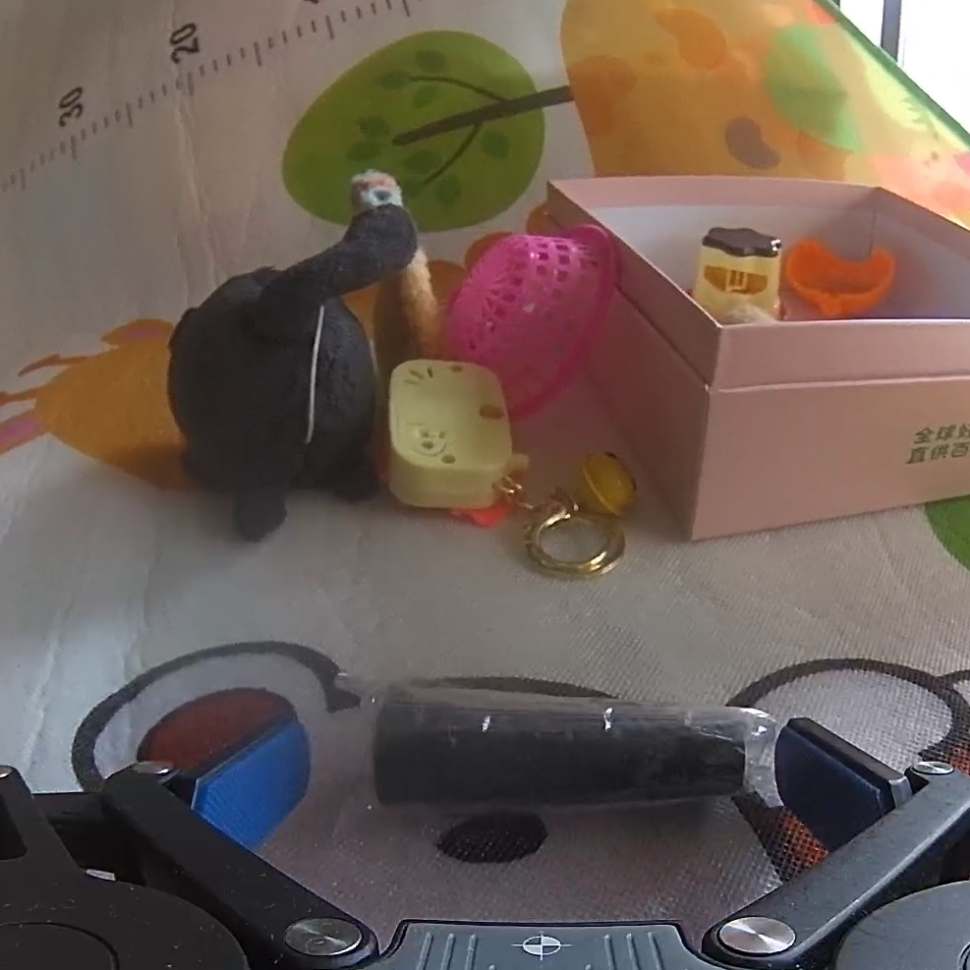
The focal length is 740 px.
To get to the black plush toy at [271, 385] in this view, which way must the pale yellow block toy at [451, 447] slide, left or right?
left
Fingers open to 6 cm. Is the pale yellow block toy at [451, 447] narrow enough for them?
yes
